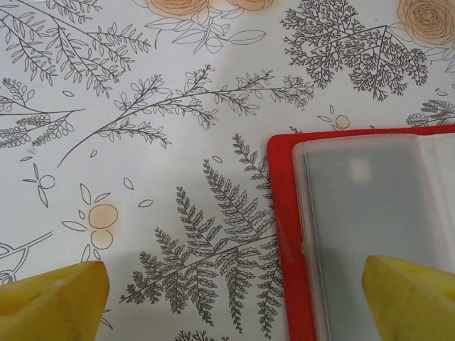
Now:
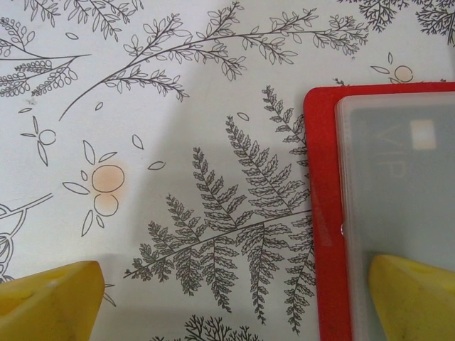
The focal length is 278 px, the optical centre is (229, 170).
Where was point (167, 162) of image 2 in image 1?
[154, 200]
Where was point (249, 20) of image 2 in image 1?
[219, 80]
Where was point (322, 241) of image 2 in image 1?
[287, 259]
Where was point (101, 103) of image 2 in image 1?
[95, 151]
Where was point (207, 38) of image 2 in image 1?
[185, 95]
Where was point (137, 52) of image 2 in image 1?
[126, 106]
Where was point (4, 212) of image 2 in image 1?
[7, 251]
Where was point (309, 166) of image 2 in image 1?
[273, 198]
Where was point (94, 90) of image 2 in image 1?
[89, 140]
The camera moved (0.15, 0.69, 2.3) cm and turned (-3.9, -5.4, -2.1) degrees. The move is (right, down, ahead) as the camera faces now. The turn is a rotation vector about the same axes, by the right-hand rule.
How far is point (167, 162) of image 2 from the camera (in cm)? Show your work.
Match in image 1: (154, 200)
Lens distortion: small
Without the rotation = (154, 200) rotated by (3.9, 5.4, 2.1) degrees = (181, 178)
Disparity in y = 178 − 162 = 16 px
Pixels from centre = 178 − 170 = 8 px
Depth = (focal length × move down − pixels from centre × move ahead) / disparity = (278 × 0.69 − 8 × 2.3) / 16 = (191.82 − 18.4) / 16 = 173.42 / 16 = 10.8 cm
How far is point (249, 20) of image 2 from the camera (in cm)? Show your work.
Match in image 1: (219, 80)
Lens distortion: small
Without the rotation = (219, 80) rotated by (3.9, 5.4, 2.1) degrees = (249, 59)
Disparity in y = 59 − 20 = 39 px
Pixels from centre = 59 − 170 = -111 px
Depth = (focal length × move down − pixels from centre × move ahead) / disparity = (278 × 0.69 − (-111) × 2.3) / 39 = (191.82 − (-255.3)) / 39 = 447.12 / 39 = 11.5 cm
